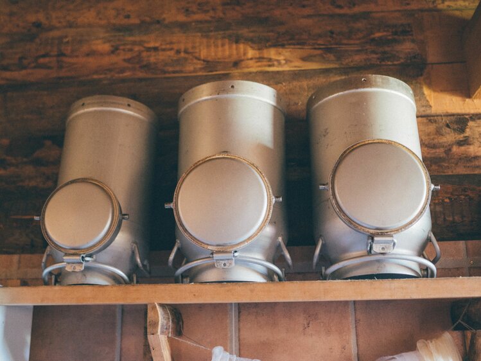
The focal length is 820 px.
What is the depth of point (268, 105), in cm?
211.4
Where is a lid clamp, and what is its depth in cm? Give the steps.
Pixel: (76, 262)
Opposite edges: (65, 264), (93, 258)
Size in the image = sqrt((93 - 65)**2 + (264 - 258)**2) = 29 px
True size ~ 6.7 cm
Depth = focal length * true size / size in the image = 820 * 6.7 / 29 = 189.4 cm
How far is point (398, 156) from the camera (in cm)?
191.6
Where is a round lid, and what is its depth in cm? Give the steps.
Pixel: (222, 202)
Opposite edges: (177, 221), (268, 183)
Size in the image = sqrt((268 - 177)**2 + (221 - 183)**2) = 99 px
True size ~ 23.2 cm
Depth = focal length * true size / size in the image = 820 * 23.2 / 99 = 192.2 cm
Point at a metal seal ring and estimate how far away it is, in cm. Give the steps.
Pixel: (360, 226)
Opposite edges: (329, 191), (429, 190)
Size in the image = sqrt((429 - 329)**2 + (191 - 190)**2) = 100 px
True size ~ 23.0 cm
Depth = focal length * true size / size in the image = 820 * 23.0 / 100 = 188.6 cm
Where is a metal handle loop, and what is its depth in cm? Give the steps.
Pixel: (381, 257)
Opposite edges: (325, 270), (430, 261)
Size in the image = sqrt((430 - 325)**2 + (270 - 261)**2) = 105 px
True size ~ 24.3 cm
Depth = focal length * true size / size in the image = 820 * 24.3 / 105 = 189.8 cm
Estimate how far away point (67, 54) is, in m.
2.512
